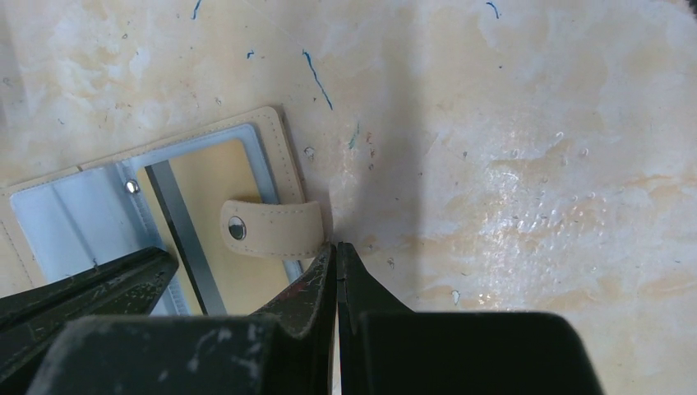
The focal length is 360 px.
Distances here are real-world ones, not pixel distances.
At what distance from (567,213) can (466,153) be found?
4.4cm

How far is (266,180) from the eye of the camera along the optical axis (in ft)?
0.48

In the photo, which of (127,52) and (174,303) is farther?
(174,303)

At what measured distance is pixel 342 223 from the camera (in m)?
0.15

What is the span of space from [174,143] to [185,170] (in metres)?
0.01

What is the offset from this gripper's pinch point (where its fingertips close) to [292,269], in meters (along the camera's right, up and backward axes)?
(-0.021, -0.010, -0.006)

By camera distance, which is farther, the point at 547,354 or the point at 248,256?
the point at 248,256

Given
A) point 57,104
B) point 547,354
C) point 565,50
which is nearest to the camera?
point 547,354

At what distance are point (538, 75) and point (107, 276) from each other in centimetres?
17.8

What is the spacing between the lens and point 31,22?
155 mm

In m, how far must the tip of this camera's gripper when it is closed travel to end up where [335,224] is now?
0.01

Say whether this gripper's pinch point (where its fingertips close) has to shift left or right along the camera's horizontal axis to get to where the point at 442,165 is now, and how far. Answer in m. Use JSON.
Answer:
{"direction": "right", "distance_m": 0.040}

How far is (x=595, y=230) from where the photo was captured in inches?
5.16

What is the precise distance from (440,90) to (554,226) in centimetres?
6.7

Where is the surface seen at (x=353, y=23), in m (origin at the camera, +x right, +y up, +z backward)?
(0.002, 0.065, -0.130)

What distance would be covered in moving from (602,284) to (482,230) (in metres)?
0.05

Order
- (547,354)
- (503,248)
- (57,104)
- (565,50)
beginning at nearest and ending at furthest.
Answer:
(547,354) → (565,50) → (503,248) → (57,104)

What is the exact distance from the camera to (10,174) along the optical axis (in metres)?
0.18

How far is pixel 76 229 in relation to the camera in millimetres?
172

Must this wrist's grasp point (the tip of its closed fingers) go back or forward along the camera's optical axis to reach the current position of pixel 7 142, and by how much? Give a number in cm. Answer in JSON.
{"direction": "forward", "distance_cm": 2.4}

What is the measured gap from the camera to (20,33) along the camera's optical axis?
15.7cm

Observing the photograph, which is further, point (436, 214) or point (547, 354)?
point (436, 214)

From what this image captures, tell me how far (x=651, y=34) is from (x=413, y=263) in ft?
0.37

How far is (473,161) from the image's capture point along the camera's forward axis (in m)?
0.13

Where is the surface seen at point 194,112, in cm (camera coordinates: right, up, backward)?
(-6.6, 3.7, -15.0)

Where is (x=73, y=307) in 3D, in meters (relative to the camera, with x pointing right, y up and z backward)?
(-0.097, -0.038, -0.123)

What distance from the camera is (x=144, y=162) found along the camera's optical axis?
15.5 cm
